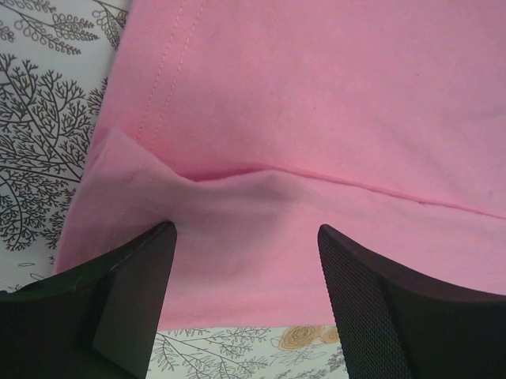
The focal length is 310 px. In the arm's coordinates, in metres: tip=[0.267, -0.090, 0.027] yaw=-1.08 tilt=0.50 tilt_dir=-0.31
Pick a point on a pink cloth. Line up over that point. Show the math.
Pink cloth: at (261, 121)
Going straight down, the gripper lands at: (236, 217)
Gap right in the picture ≈ 0.013 m
Gap up in the picture ≈ 0.048 m
Picture right, in the arm's axes = (cos(yaw), sin(yaw)) = (cos(-1.08), sin(-1.08)) = (0.471, -0.882)
Picture up, in the arm's axes = (-sin(yaw), cos(yaw)) = (0.882, 0.471)
Move = gap right · picture right + gap up · picture up = 0.013 · (0.471, -0.882) + 0.048 · (0.882, 0.471) = (0.048, 0.011) m
Target = tip + move = (0.267, -0.090) + (0.048, 0.011) = (0.315, -0.079) m
Distance to move = √(0.048² + 0.011²) = 0.049 m
Already lined up (within 0.02 m)? 0.049 ≥ 0.02, so no
